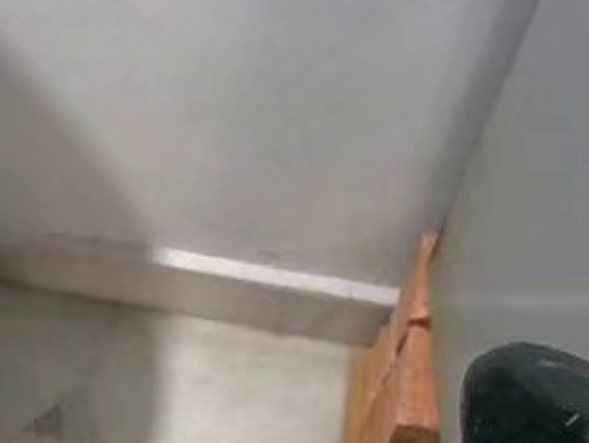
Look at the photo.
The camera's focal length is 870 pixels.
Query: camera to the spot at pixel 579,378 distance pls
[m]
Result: The camera is separated from the spot at pixel 579,378 by 0.091 m.
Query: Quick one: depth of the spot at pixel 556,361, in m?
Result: In camera coordinates, the spot at pixel 556,361 has a depth of 0.097 m.
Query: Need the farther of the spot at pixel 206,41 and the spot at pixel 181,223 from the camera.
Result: Between the spot at pixel 206,41 and the spot at pixel 181,223, the object deeper in the scene is the spot at pixel 181,223.
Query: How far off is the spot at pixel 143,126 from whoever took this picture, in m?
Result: The camera sees the spot at pixel 143,126 at a depth of 0.767 m.
